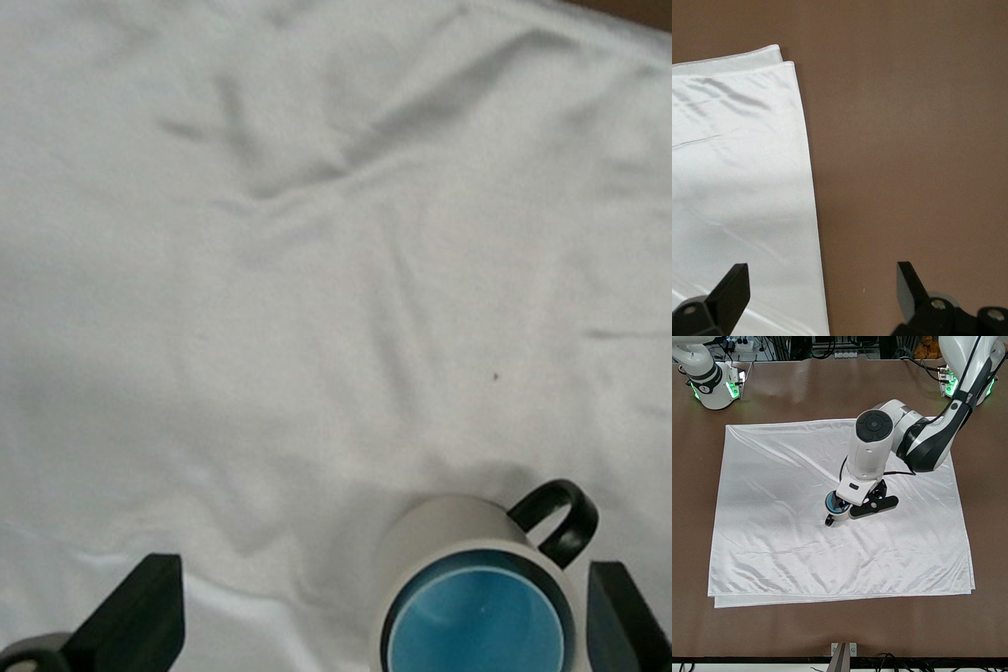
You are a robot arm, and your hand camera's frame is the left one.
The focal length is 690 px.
The straight-line distance between the gripper tips and the white mug located at (456, 539) is 14 cm.
